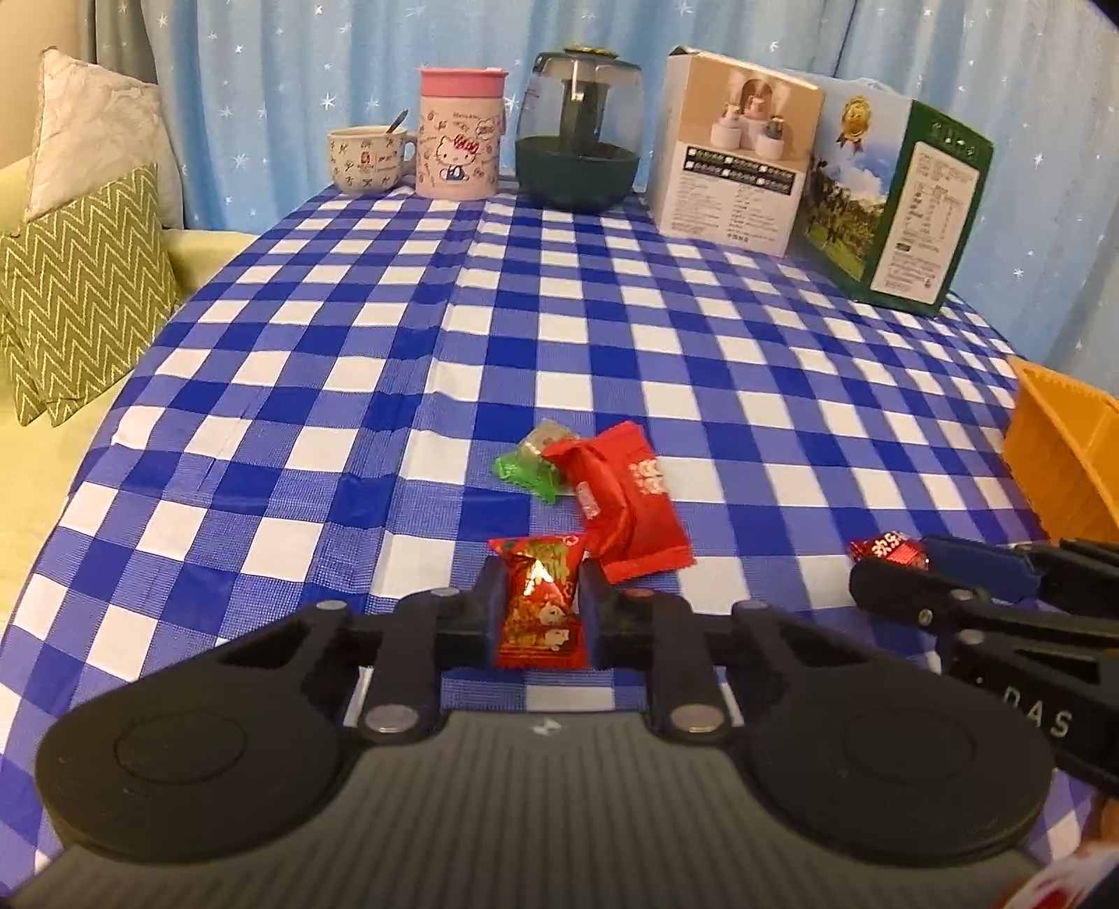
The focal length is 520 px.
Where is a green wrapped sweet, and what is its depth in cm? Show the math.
Location: (532, 462)
Edges: (523, 490), (556, 423)
Apparent span = sqrt((556 - 523)^2 + (490 - 423)^2) = 75 px
True span ≈ 3.2 cm
Distance from the camera = focal length * true span / apparent span = 520 * 3.2 / 75 = 22.2 cm
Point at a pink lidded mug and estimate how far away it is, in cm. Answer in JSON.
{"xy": [460, 133], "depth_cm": 43.1}
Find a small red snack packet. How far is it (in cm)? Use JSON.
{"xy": [540, 602], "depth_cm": 14.2}
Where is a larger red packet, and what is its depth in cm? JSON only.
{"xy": [626, 507], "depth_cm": 18.0}
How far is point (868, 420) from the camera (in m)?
0.273
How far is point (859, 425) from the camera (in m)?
0.268
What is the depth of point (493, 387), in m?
0.255
